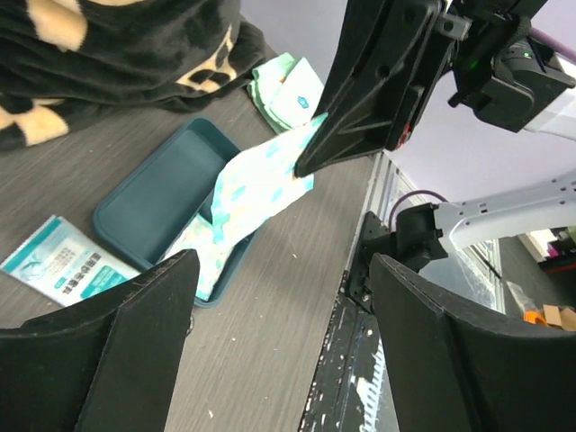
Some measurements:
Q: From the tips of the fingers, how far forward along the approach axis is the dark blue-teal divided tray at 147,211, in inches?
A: approx. 6.7 inches
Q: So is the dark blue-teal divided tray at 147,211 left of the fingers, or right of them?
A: left
